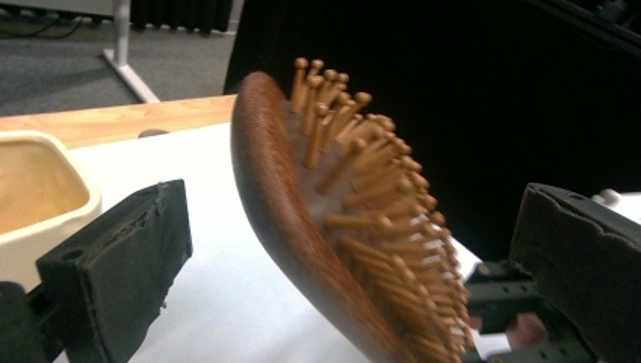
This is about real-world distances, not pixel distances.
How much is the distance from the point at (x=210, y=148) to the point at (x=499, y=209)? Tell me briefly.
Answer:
About 0.94 m, straight-line.
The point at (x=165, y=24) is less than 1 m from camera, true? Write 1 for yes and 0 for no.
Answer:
0
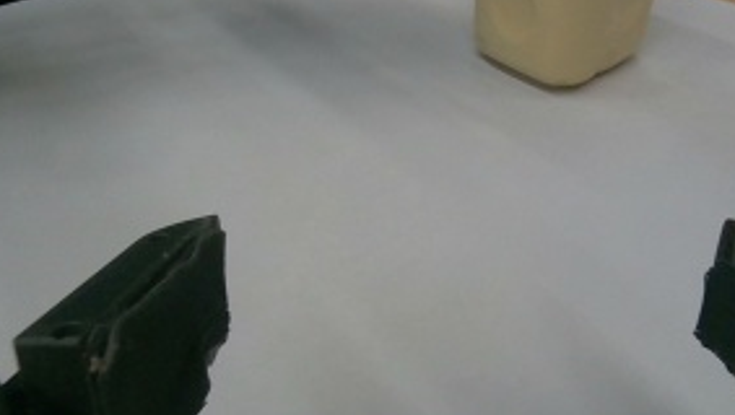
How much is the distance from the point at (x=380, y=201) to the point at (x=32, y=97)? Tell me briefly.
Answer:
About 0.25 m, straight-line.
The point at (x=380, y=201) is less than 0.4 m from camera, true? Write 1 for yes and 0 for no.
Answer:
1
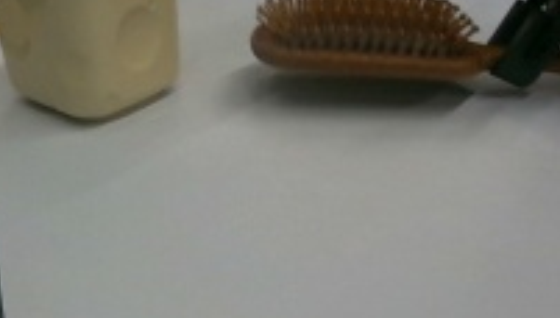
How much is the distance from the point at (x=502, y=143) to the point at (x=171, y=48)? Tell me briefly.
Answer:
About 0.19 m, straight-line.
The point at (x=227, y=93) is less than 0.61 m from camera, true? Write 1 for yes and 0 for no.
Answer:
1
